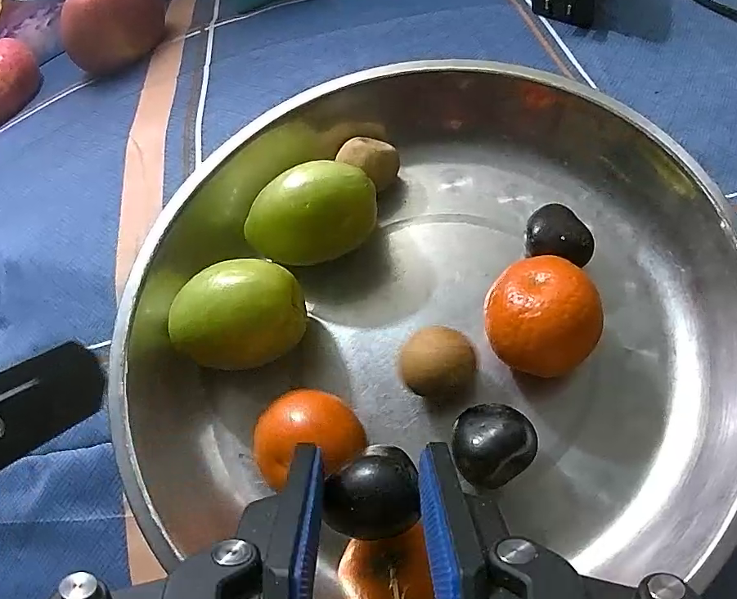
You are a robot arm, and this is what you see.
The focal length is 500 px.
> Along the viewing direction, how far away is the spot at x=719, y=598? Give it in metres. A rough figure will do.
About 0.12 m.
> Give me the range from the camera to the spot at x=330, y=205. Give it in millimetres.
About 178 mm.
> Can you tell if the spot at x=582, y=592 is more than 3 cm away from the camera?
Yes.
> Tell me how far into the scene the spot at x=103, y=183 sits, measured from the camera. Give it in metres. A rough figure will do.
About 0.25 m.
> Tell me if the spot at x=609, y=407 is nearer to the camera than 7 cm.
No.
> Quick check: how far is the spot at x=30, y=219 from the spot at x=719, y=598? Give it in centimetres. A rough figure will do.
About 39 cm.
